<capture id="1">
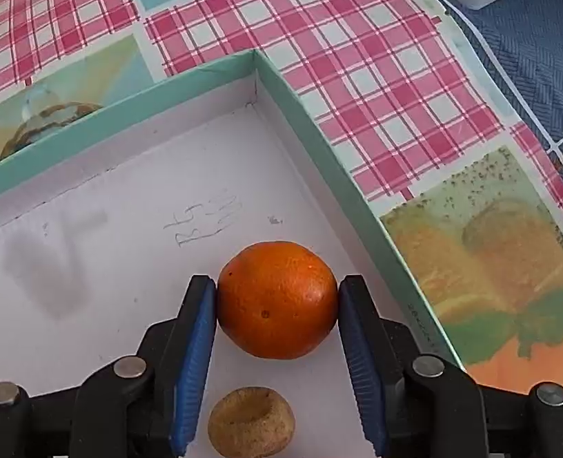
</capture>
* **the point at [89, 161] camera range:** 14.9 cm.
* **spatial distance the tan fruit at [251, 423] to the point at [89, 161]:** 11.0 cm.
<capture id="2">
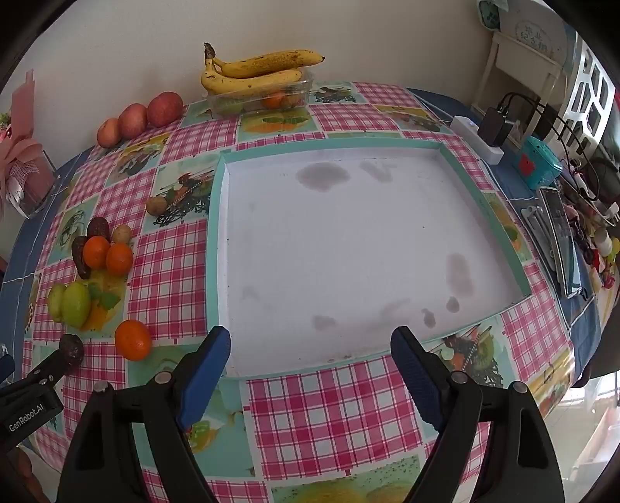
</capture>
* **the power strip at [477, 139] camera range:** 30.0 cm.
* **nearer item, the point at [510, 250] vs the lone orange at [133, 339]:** The lone orange at [133, 339].
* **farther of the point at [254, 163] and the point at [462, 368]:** The point at [254, 163].
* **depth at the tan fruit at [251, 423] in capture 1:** 11.3 cm.
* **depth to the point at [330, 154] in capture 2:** 26.5 cm.
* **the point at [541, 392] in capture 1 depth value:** 7.0 cm.
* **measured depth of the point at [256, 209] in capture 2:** 23.5 cm.
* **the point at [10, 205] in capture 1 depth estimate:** 14.5 cm.
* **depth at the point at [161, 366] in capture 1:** 8.3 cm.
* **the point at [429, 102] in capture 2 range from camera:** 39.9 cm.
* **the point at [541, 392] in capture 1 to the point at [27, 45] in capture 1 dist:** 24.2 cm.
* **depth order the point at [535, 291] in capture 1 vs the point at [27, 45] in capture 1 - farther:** The point at [27, 45] in capture 1.
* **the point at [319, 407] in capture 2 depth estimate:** 15.3 cm.
